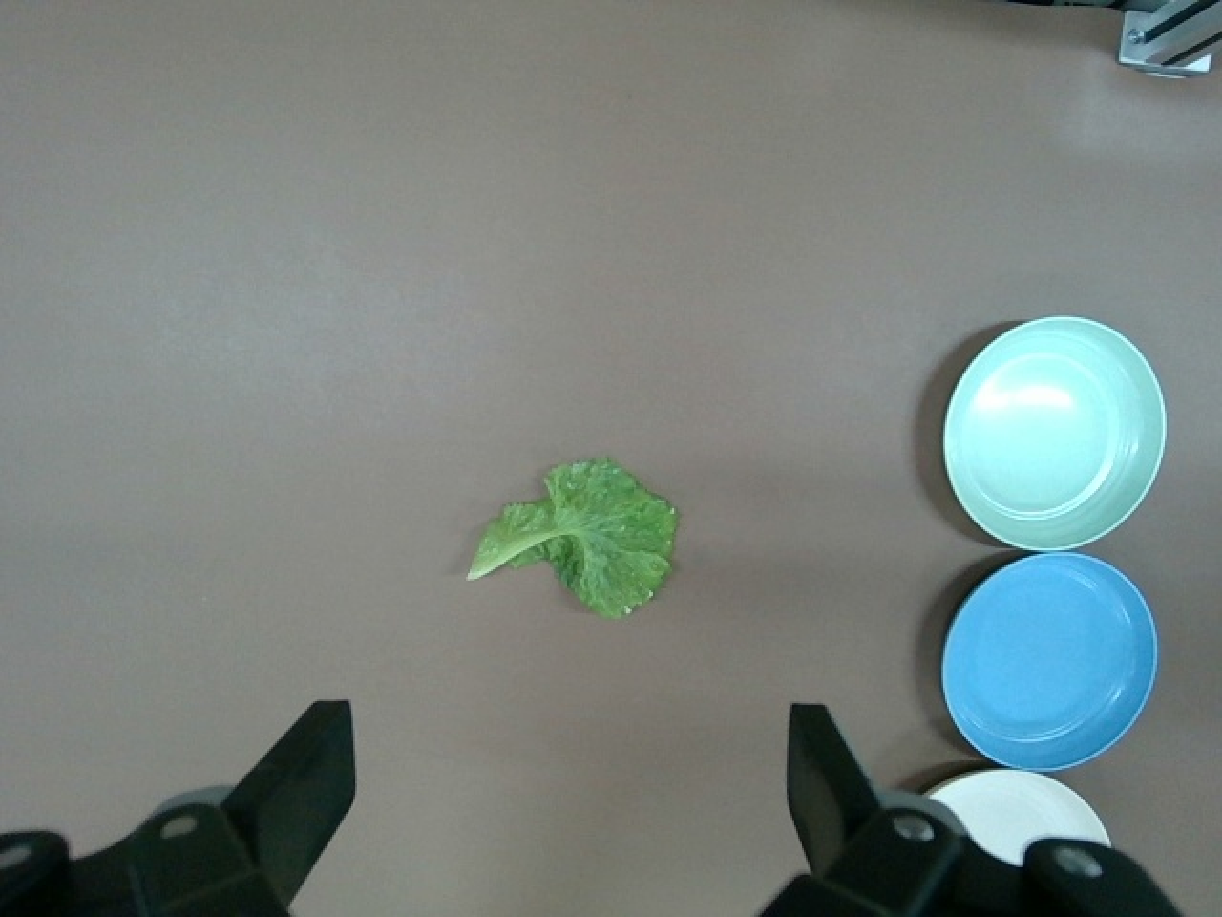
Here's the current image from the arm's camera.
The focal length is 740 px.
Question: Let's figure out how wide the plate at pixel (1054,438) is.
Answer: around 19.7 centimeters

